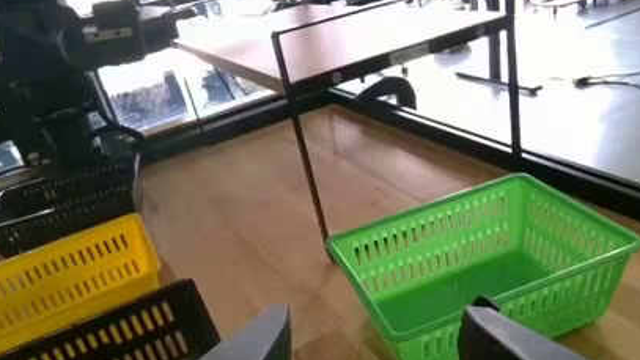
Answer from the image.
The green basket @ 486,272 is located 28.2 centimetres from the end effector's fingertips.
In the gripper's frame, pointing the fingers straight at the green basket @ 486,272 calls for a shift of 10.2 centimetres right and 10.1 centimetres down.
